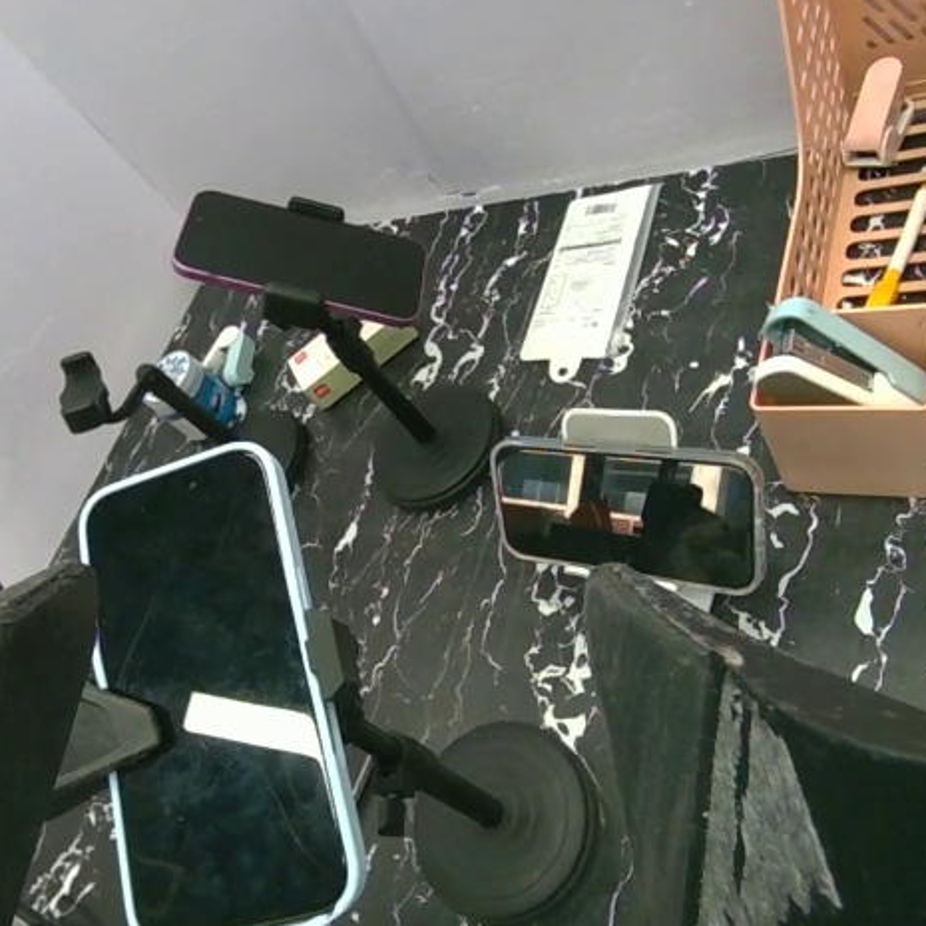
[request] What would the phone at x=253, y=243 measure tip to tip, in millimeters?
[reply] That's around 145 mm.
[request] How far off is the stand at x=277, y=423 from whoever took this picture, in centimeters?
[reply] Looks like 79.3 cm.
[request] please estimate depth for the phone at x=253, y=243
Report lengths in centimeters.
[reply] Approximately 50.9 cm.
